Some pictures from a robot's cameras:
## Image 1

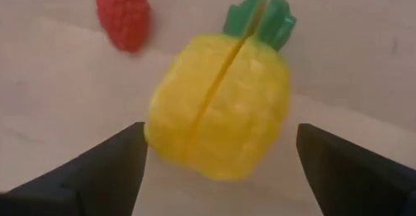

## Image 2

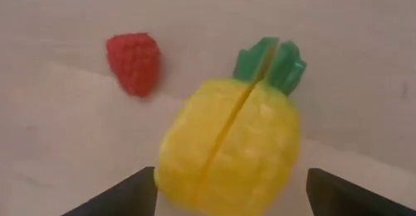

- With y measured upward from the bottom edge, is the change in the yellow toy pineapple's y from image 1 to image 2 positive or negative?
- Negative
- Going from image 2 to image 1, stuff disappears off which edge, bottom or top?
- Top
